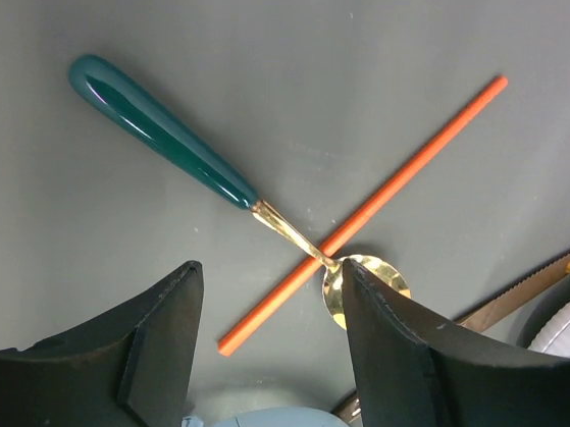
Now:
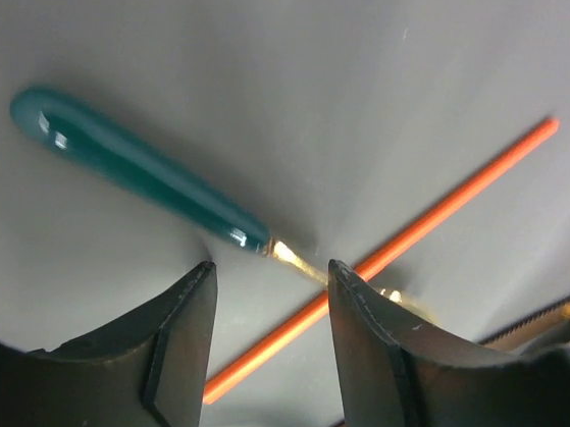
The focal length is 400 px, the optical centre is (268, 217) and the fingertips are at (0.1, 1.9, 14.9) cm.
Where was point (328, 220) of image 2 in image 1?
[308, 180]
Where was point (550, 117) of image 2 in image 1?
[499, 75]
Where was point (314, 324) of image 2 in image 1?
[306, 281]
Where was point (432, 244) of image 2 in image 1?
[402, 203]
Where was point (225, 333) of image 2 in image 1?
[234, 289]
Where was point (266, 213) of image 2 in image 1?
[253, 176]
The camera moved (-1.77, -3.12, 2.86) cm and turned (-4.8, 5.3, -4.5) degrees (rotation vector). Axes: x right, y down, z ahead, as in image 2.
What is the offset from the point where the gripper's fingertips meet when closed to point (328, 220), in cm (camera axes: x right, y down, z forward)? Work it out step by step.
Match in image 1: (308, 180)
Lens distortion: small
With the camera's turn undone = (308, 180) rotated by (4.8, -5.3, 4.5) degrees = (275, 148)
Disparity in y = 148 - 220 = -72 px
Pixels from centre = 148 - 217 = -69 px
Depth = (focal length * move down - pixels from centre * move ahead) / disparity = (400 * (-3.12) - (-69) * 2.86) / (-72) = (-1248 - (-197.34)) / (-72) = -1050.66 / (-72) = 14.6 cm
Right of the camera = (x - centre x) * depth / focal length = (328 - 268) * 14.6 / 400 = 2.2 cm
Down from the camera = (y - centre y) * depth / focal length = (220 - 217) * 14.6 / 400 = 0.1 cm
From the fingertips = (right, down, depth) - fingertips = (2.2, 0.1, 14.6) - (0.1, 1.9, 14.9) = (2.1, -1.8, -0.3) cm
If I closed now, would that point be between the fingertips? maybe
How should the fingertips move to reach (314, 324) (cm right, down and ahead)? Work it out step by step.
Match in image 1: (306, 281)
Lens distortion: small
With the camera's turn undone = (306, 281) rotated by (4.8, -5.3, 4.5) degrees = (265, 248)
Disparity in y = 248 - 324 = -76 px
Pixels from centre = 248 - 217 = 31 px
Depth = (focal length * move down - pixels from centre * move ahead) / disparity = (400 * (-3.12) - 31 * 2.86) / (-76) = (-1248 - 88.66) / (-76) = -1336.66 / (-76) = 17.6 cm
Right of the camera = (x - centre x) * depth / focal length = (314 - 268) * 17.6 / 400 = 2.0 cm
Down from the camera = (y - centre y) * depth / focal length = (324 - 217) * 17.6 / 400 = 4.7 cm
From the fingertips = (right, down, depth) - fingertips = (2.0, 4.7, 17.6) - (0.1, 1.9, 14.9) = (1.9, 2.8, 2.7) cm
If I closed now, would that point be between the fingertips? no
